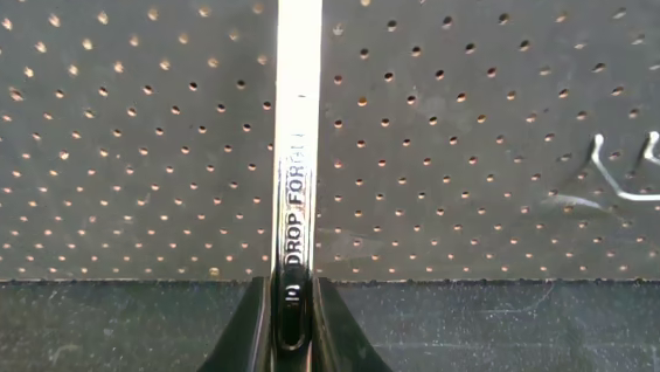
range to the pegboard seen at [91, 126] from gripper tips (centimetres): 17.7
